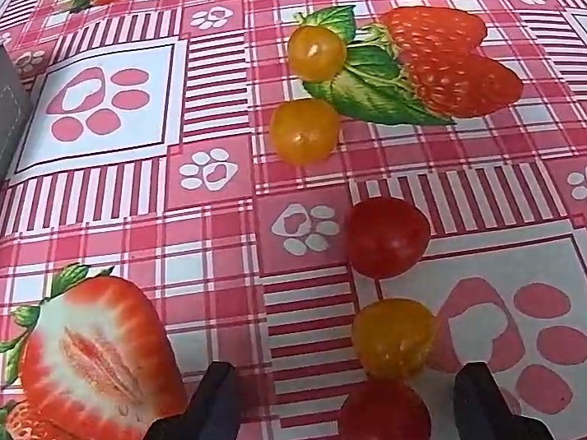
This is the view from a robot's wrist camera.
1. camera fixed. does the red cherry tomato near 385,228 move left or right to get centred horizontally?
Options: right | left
left
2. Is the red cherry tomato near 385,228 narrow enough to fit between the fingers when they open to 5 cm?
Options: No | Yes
Yes
